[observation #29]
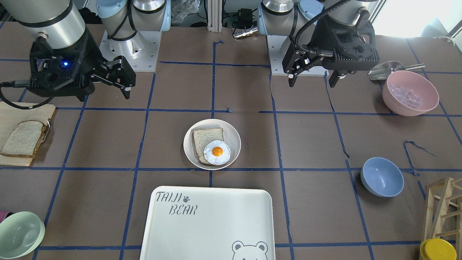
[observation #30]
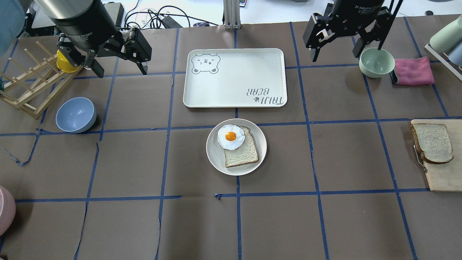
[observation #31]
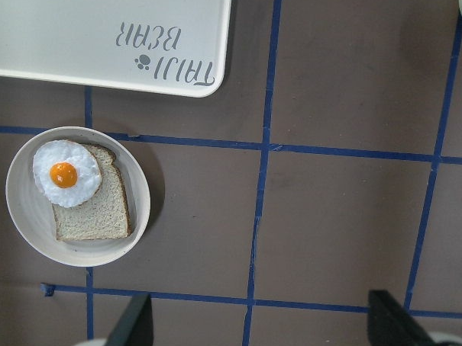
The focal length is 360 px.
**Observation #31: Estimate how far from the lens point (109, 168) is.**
Approximately 18.9 inches.

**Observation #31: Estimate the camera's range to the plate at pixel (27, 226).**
Approximately 19.7 inches.

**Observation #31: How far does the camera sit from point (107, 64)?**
Approximately 18.5 inches.

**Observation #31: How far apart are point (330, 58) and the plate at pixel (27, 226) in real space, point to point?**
Approximately 18.8 inches.

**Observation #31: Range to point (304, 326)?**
Approximately 21.6 inches.

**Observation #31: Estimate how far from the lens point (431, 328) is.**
Approximately 21.5 inches.

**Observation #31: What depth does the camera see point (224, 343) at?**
Approximately 21.9 inches.

